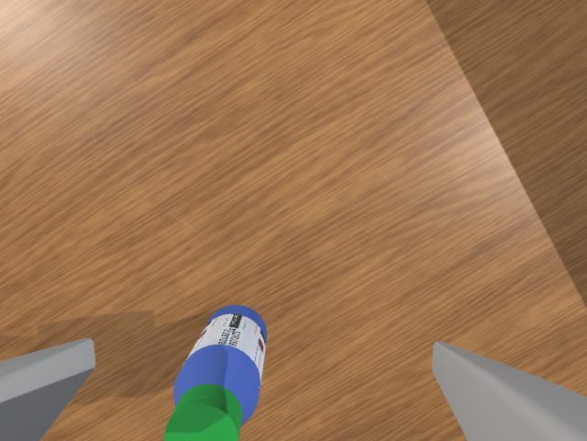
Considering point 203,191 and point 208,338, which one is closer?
point 208,338

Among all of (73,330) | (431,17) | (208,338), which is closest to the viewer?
(208,338)

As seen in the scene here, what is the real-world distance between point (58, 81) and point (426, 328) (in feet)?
0.943

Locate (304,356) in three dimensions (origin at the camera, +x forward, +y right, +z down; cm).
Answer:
(22.1, 0.8, 9.4)

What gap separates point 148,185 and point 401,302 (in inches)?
7.30

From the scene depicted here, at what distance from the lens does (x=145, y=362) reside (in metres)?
0.219

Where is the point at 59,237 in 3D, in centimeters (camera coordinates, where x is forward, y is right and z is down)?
(20.8, -15.3, 1.1)

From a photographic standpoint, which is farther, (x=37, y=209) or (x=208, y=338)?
(x=37, y=209)

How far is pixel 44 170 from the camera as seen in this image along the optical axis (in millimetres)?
202

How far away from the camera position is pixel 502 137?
20.4cm

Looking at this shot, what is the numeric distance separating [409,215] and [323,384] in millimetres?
132

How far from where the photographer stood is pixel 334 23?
0.637 feet

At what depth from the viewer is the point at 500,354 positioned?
0.223 m

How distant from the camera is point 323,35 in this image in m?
0.195

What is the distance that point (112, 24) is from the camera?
0.631 ft

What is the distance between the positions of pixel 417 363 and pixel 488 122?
0.551ft

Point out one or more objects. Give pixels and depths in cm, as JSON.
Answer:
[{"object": "bottle", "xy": [220, 378], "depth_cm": 14.4}]

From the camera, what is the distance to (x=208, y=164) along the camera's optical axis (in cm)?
20.3
